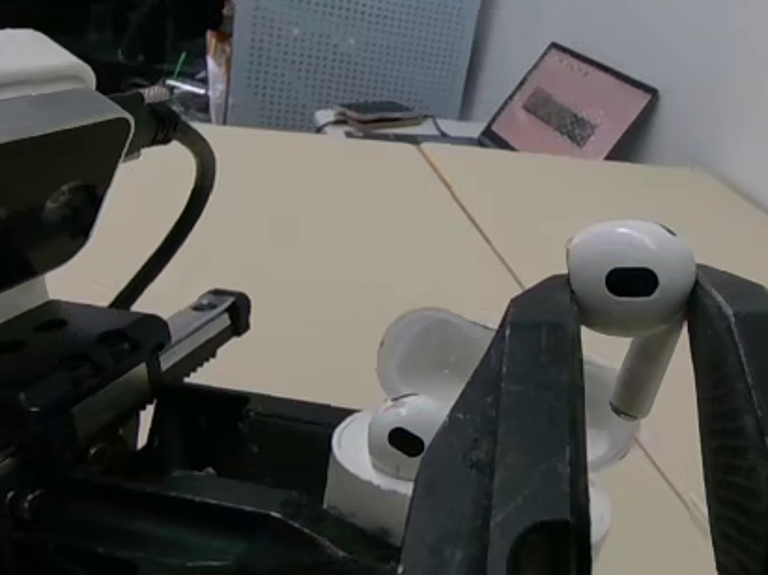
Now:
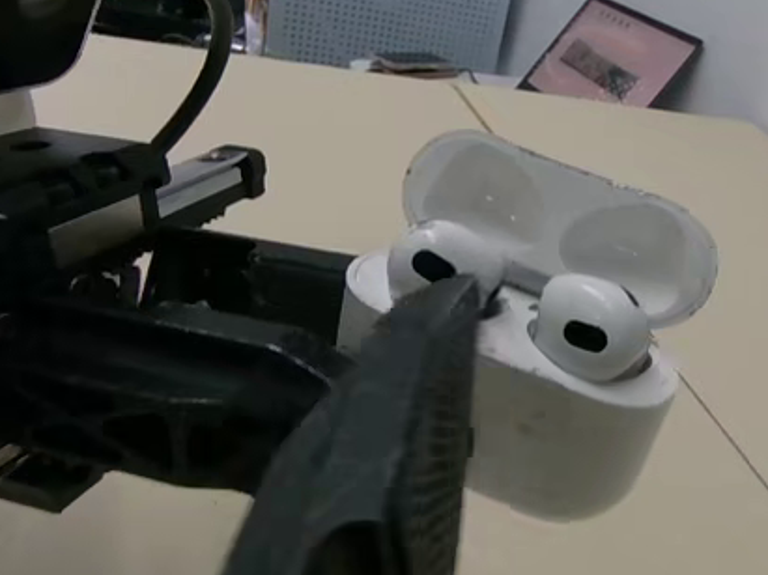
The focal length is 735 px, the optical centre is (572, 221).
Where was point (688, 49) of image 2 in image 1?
[644, 98]
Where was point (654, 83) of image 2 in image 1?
[613, 131]
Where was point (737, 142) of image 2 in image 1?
[692, 192]
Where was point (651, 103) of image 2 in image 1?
[610, 152]
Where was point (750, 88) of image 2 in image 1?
[703, 137]
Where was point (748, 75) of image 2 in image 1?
[701, 124]
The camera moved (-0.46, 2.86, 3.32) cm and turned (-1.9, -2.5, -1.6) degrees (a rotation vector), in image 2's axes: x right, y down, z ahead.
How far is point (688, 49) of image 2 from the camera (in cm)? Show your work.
Same point in image 1: (644, 98)
Lens distortion: small
With the camera's turn undone = (644, 98) rotated by (1.9, 2.5, 1.6) degrees = (681, 75)
Shift in y = 75 - 49 = 26 px
Pixels from centre = 75 - 221 = -146 px
Depth = (focal length × move down - pixels from centre × move ahead) / shift = (735 × 2.86 - (-146) × 3.32) / 26 = (2102.1 - (-484.72)) / 26 = 2586.82 / 26 = 99.5 cm
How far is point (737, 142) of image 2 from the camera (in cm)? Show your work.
Same point in image 1: (692, 192)
Lens distortion: small
With the camera's turn undone = (692, 192) rotated by (1.9, 2.5, 1.6) degrees = (727, 171)
Shift in y = 171 - 142 = 29 px
Pixels from centre = 171 - 221 = -50 px
Depth = (focal length × move down - pixels from centre × move ahead) / shift = (735 × 2.86 - (-50) × 3.32) / 29 = (2102.1 - (-166)) / 29 = 2268.1 / 29 = 78.2 cm
